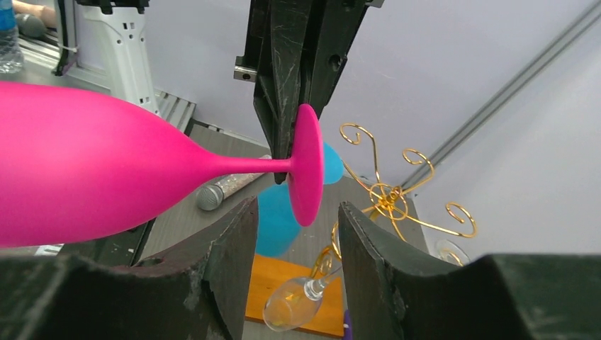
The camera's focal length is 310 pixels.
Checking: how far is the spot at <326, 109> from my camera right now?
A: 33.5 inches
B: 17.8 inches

A

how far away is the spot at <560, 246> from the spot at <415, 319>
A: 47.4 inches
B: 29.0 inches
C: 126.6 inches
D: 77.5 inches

B

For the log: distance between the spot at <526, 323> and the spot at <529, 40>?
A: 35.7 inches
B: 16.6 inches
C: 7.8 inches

A

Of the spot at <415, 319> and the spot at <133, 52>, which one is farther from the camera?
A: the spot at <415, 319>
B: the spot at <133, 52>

B

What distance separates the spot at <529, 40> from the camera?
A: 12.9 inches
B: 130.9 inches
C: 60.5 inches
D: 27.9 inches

D

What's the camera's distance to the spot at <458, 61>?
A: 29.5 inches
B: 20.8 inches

A

